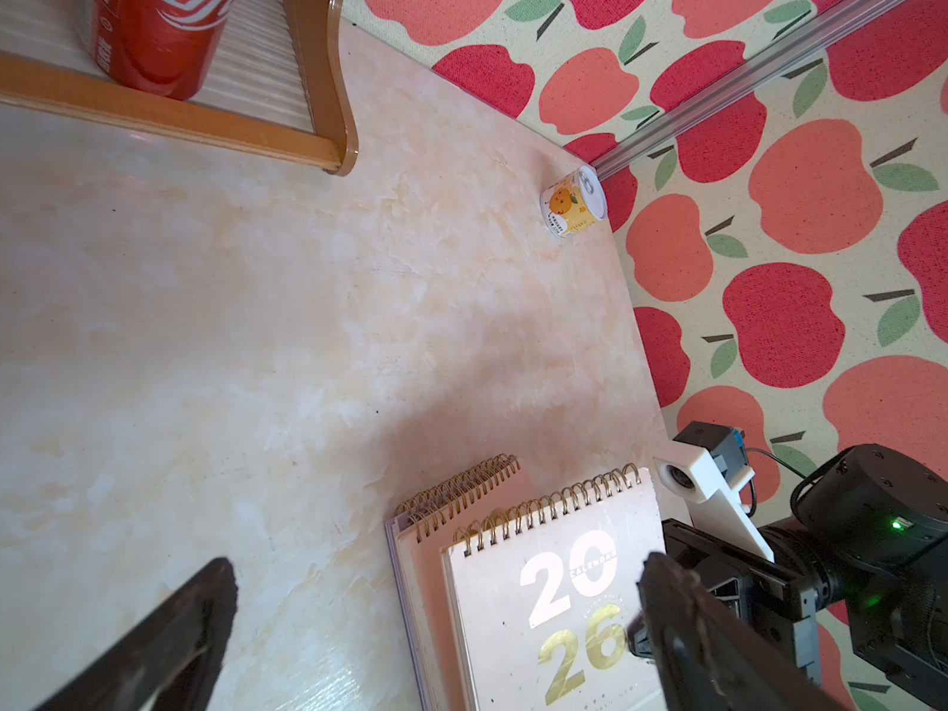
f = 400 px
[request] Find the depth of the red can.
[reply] 8.0 in
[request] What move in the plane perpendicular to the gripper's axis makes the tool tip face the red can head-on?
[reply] 5.7 in to the left, then 5.1 in up
